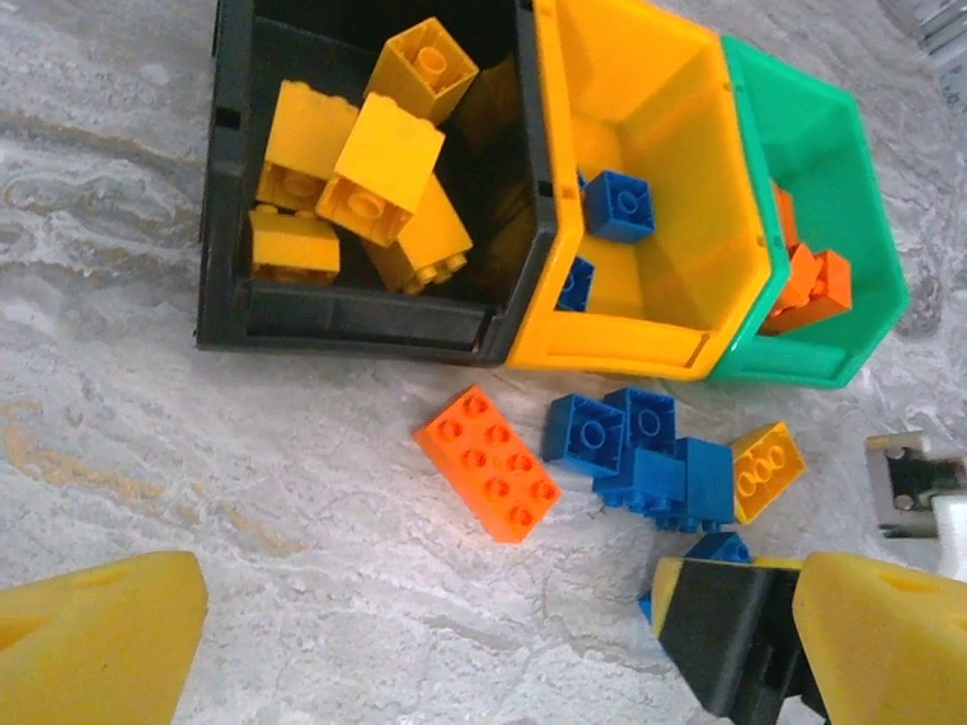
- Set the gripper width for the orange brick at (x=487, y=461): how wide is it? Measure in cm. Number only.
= 3.6
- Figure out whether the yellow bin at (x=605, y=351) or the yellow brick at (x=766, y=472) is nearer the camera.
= yellow bin
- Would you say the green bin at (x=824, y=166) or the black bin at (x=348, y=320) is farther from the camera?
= green bin
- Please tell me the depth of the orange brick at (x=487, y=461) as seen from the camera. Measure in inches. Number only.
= 9.7
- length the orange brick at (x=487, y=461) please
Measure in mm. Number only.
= 62
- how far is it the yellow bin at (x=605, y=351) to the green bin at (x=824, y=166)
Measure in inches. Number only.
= 8.9
